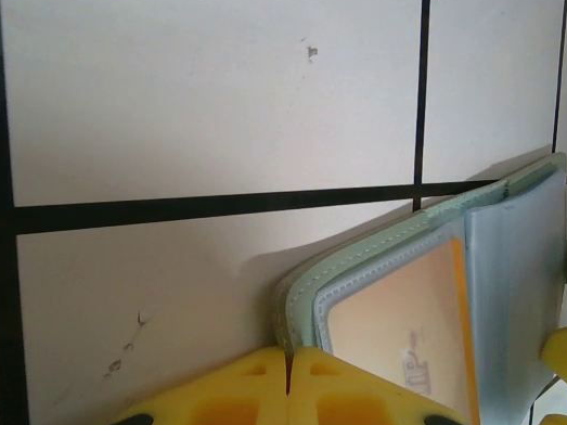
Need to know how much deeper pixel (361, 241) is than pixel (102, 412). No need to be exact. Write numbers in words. Three centimetres.
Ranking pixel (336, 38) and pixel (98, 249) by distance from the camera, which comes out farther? Pixel (336, 38).
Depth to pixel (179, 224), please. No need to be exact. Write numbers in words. Eight centimetres.
